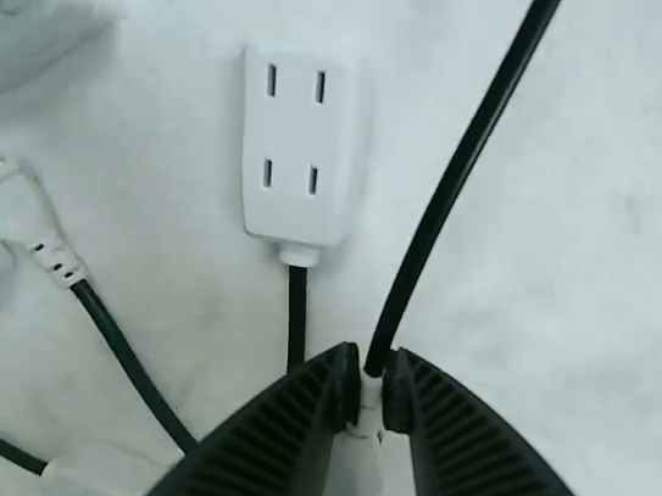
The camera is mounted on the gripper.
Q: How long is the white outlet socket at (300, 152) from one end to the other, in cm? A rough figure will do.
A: 6
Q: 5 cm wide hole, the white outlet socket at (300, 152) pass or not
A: Yes.
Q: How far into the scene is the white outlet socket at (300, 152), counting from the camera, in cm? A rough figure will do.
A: 15
